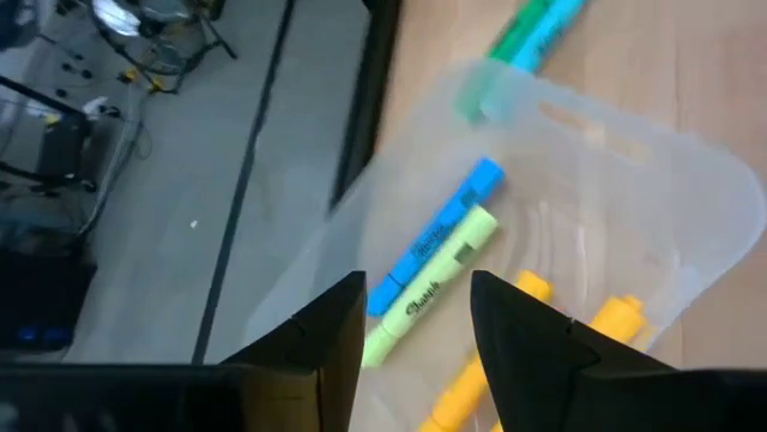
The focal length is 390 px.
[INFO] the green marker located at (433, 286) left/right from fingers (centimetres): 1.7 to the right
[INFO] TCP advance needed to reach the green marker located at (433, 286) (centimetres): 10.5
